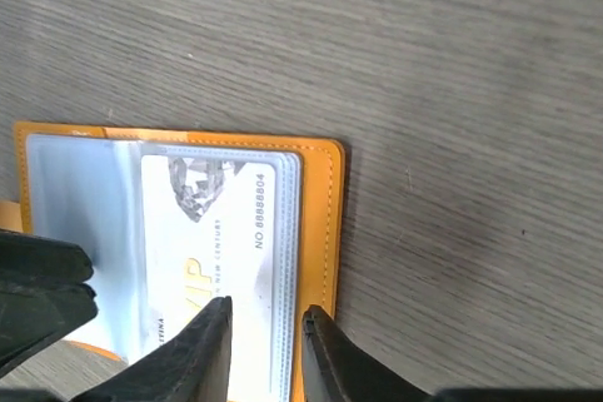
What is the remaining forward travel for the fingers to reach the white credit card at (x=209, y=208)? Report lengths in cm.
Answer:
Still 4 centimetres.
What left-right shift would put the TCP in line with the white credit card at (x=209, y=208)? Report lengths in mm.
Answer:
Just about 20 millimetres to the left.
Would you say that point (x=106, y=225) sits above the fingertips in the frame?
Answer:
Yes.
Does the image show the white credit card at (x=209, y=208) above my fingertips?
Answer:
Yes.
